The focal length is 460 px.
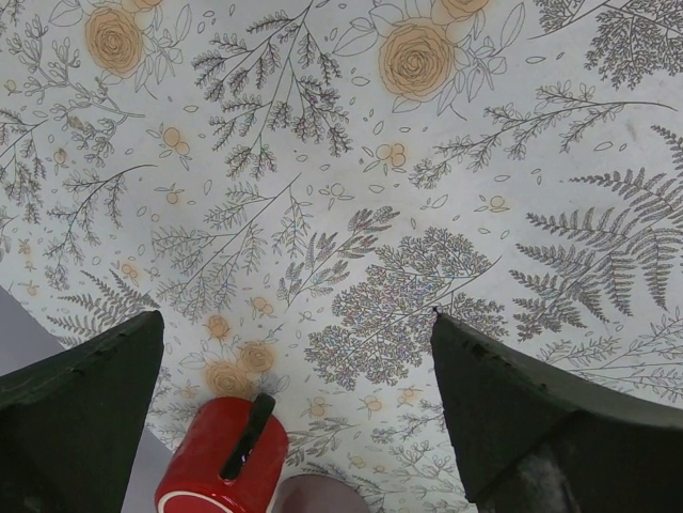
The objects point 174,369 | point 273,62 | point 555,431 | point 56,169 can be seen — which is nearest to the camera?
point 555,431

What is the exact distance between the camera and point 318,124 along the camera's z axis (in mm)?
272

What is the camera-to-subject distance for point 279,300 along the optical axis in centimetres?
33.2

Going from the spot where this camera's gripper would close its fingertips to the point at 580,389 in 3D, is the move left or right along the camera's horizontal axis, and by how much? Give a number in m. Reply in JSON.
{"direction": "right", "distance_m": 0.059}

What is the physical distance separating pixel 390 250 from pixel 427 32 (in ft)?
0.416

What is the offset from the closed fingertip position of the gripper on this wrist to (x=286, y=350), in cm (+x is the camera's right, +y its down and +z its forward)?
(-2.7, 5.1, 20.2)

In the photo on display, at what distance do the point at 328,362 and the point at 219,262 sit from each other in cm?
11.2

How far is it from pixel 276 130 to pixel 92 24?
130 mm

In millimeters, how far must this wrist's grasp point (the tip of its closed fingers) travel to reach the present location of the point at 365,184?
153

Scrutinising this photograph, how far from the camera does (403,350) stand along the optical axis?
33.2 cm

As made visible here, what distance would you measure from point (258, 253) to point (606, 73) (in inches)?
8.80

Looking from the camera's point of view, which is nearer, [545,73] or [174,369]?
[545,73]

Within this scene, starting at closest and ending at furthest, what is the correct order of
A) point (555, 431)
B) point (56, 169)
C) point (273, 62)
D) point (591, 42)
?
point (555, 431)
point (591, 42)
point (273, 62)
point (56, 169)

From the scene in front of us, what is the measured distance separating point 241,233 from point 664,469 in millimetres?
281

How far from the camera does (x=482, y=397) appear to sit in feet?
0.352

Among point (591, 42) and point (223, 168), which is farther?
point (223, 168)

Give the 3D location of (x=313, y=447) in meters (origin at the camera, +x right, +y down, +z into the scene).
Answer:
(-0.025, 0.164, 0.392)

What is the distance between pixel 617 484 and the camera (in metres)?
0.064

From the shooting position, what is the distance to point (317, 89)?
0.264m

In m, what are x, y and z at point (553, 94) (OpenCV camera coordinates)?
(0.109, -0.084, 0.247)

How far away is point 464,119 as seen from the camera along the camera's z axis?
0.259 meters

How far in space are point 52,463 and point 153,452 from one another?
42.1 centimetres

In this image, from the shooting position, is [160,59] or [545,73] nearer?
[545,73]

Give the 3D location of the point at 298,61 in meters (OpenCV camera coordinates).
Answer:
(-0.025, -0.110, 0.259)

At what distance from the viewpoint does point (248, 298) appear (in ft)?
1.101

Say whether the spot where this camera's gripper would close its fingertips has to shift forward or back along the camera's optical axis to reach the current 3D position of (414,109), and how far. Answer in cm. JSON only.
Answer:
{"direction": "forward", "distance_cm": 11.3}

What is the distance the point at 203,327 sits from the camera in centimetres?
35.5
